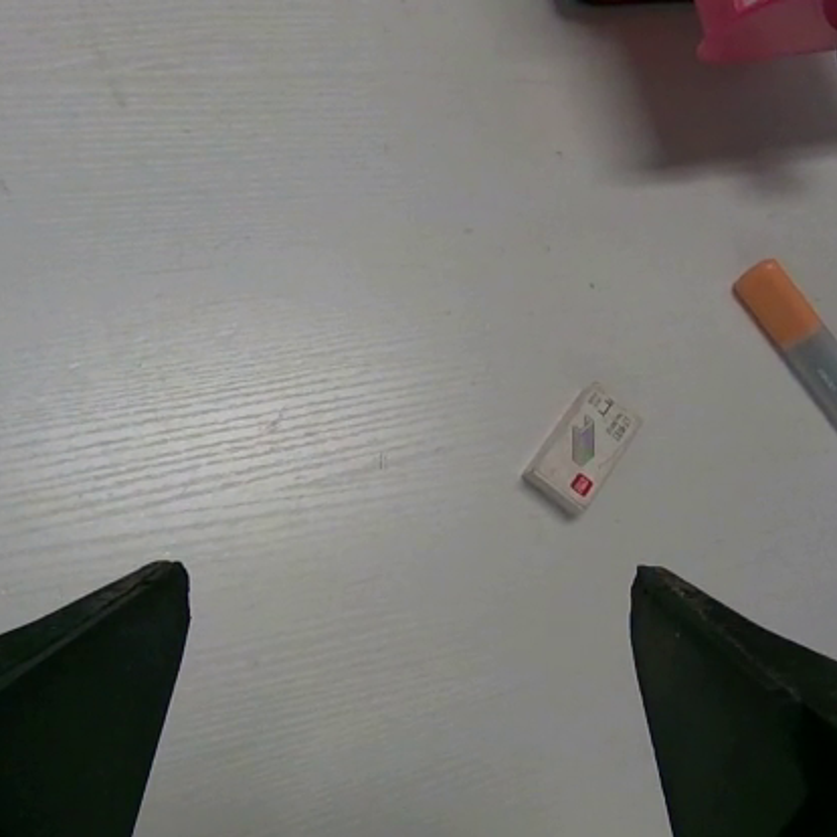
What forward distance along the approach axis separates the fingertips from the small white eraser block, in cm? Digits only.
15.5
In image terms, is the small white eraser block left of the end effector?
no
